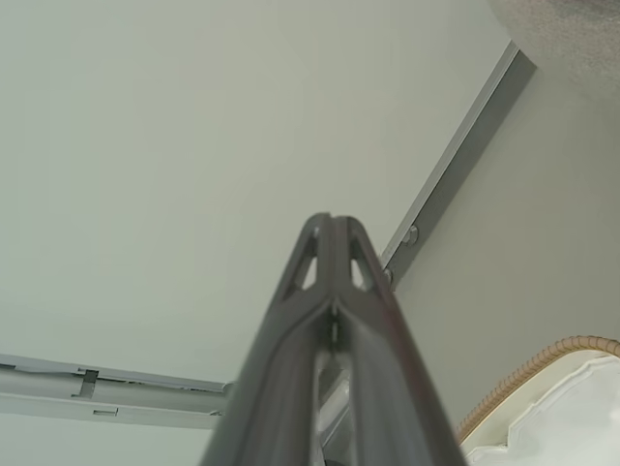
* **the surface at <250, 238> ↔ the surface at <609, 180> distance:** 509 millimetres.
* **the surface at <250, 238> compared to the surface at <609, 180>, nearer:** The surface at <609, 180>.
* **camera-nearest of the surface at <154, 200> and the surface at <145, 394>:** The surface at <154, 200>.
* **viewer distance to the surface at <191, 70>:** 600 millimetres.
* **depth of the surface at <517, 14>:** 295 millimetres.
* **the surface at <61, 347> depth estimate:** 838 millimetres.
